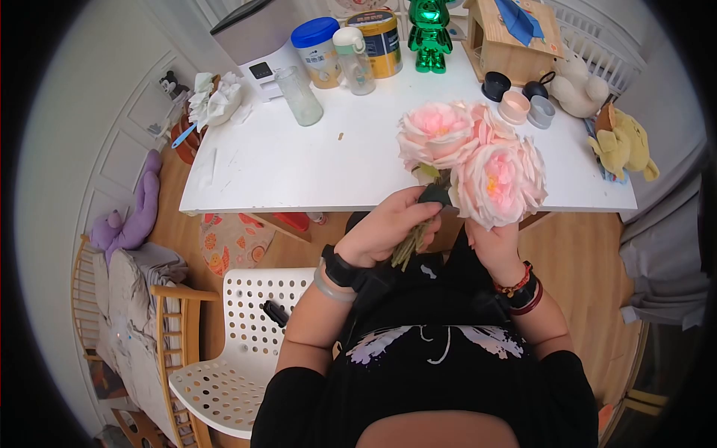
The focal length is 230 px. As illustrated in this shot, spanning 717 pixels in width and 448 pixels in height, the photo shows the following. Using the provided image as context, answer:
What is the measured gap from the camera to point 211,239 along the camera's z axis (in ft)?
4.637

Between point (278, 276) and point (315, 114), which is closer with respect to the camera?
point (315, 114)

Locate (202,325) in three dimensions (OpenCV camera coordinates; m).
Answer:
(-1.088, 0.711, 1.116)

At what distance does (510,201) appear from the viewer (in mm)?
191

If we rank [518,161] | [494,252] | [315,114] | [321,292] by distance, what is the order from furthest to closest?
[315,114] → [321,292] → [494,252] → [518,161]

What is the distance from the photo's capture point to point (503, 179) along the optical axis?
0.612 feet

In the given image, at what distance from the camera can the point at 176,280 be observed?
1.027 meters

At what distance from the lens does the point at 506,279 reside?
0.250m

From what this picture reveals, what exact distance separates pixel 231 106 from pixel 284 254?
0.874 meters

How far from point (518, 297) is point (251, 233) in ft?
4.789

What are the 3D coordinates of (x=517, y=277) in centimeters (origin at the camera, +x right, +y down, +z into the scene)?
(19.7, 7.7, 24.4)

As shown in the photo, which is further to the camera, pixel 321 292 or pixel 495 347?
pixel 321 292

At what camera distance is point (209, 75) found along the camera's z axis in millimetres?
468

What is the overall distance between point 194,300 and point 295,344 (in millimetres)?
1245

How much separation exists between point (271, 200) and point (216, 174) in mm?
246

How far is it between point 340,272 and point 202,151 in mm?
681

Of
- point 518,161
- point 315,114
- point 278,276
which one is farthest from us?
point 278,276

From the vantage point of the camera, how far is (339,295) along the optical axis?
0.975ft

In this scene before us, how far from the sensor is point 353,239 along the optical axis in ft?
0.909

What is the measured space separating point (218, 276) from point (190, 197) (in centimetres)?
100.7

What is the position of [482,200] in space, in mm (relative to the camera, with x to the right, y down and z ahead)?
(93, -14, 166)

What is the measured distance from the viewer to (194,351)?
3.094ft

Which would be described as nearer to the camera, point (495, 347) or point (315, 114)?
point (495, 347)
